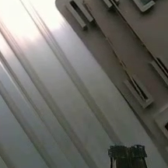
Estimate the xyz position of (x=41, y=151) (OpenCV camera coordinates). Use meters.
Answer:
(-0.049, 0.078, 0.371)

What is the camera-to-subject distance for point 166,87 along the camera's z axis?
34.9 cm

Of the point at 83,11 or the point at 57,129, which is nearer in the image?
the point at 83,11

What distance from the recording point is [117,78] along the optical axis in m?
0.355

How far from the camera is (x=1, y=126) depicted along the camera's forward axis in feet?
1.220

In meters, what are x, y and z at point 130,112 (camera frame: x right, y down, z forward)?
(0.055, 0.033, 0.362)

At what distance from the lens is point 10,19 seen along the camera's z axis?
363 millimetres

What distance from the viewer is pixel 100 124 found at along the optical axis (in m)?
0.365

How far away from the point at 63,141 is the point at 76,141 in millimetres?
16

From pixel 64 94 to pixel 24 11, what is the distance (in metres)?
0.109

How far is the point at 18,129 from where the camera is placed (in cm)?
37.1

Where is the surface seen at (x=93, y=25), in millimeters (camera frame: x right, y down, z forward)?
(11, -68, 351)

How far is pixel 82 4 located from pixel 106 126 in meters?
0.143

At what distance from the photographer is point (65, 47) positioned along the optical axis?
14.21 inches

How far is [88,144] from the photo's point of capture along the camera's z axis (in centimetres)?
36.7

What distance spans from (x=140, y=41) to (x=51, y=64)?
10.7 cm

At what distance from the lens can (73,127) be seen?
367 mm

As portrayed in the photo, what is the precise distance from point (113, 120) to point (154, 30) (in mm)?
115

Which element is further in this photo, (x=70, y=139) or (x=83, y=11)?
(x=70, y=139)

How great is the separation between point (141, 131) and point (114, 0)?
155 mm
